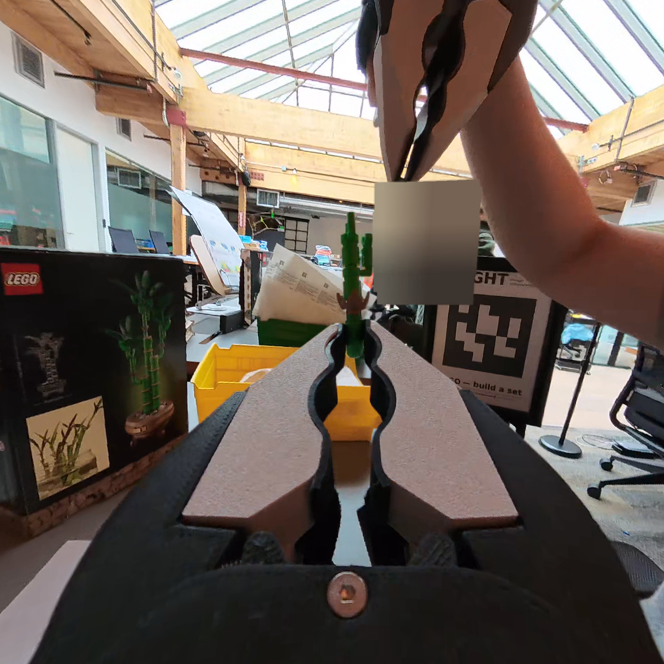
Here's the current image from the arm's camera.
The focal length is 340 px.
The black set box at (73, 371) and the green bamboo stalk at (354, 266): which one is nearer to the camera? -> the green bamboo stalk
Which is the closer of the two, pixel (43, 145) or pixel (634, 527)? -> pixel (634, 527)
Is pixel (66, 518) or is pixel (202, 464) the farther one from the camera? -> pixel (66, 518)
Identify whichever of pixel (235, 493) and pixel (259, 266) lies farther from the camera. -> pixel (259, 266)
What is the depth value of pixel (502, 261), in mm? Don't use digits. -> five hundred ninety-nine millimetres
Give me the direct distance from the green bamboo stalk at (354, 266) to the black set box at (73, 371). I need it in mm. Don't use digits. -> three hundred thirty-one millimetres
